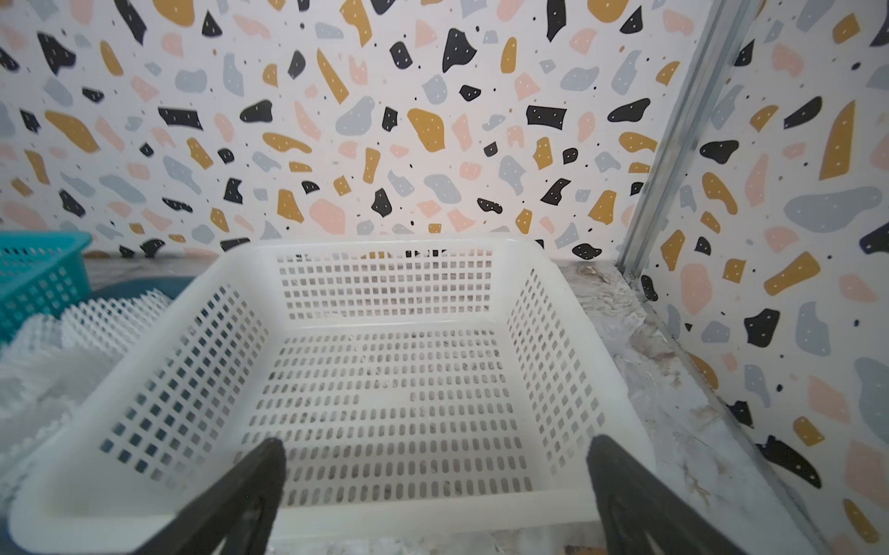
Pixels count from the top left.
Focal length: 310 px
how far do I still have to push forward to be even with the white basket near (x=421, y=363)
20.5 cm along the approach axis.
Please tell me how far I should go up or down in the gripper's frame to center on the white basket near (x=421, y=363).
It's 14.7 cm down.
